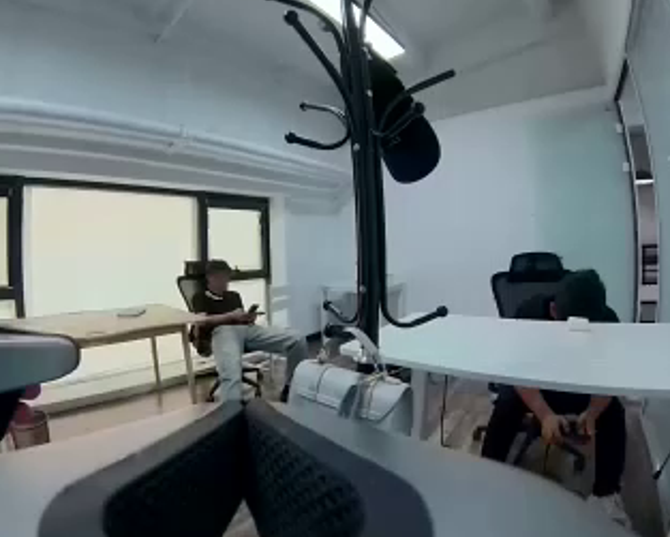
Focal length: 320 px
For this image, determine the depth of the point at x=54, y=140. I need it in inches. The camera is 63.5 in from the point at x=54, y=140.
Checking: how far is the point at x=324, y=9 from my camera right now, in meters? The camera is 1.981 m from the point at x=324, y=9.
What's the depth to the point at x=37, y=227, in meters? Around 1.857 m.
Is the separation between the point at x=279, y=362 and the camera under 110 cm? No
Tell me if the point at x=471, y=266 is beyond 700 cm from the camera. No
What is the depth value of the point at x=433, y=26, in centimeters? That's 301.5 cm.
